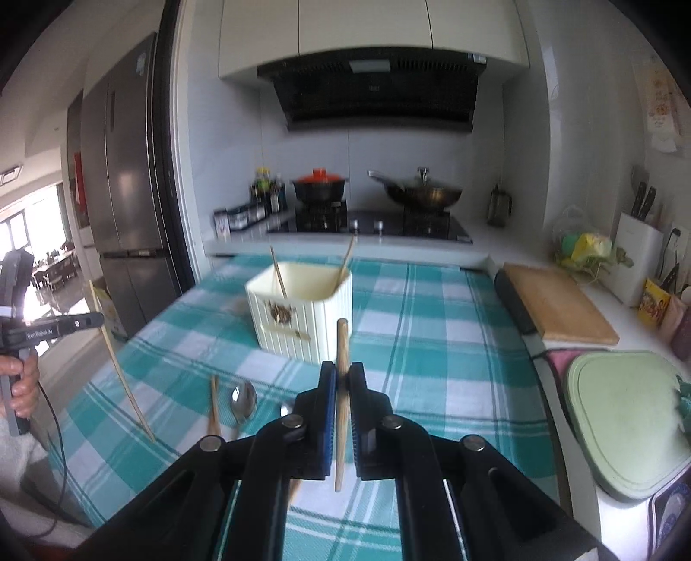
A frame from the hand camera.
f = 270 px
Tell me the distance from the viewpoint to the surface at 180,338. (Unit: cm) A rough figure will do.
51 cm
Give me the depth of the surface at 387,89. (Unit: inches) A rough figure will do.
34 in
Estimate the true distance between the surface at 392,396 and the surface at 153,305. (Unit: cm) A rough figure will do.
130 cm
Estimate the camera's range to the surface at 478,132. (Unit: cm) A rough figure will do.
98 cm
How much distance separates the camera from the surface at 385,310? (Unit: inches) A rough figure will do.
23 in
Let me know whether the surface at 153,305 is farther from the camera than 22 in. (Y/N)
Y
